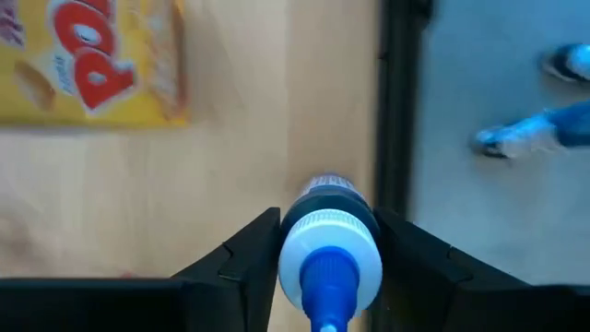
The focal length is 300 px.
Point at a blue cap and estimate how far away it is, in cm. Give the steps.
Pixel: (328, 275)
Edge pixels: (301, 289), (357, 289)
Apparent size = 357 - 301 = 56 px
True size ≈ 1.3 cm
Distance = focal length · true size / apparent size = 300 · 1.3 / 56 = 7.0 cm
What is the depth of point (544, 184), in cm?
85.9
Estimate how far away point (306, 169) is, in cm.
18.3
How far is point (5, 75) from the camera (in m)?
0.116
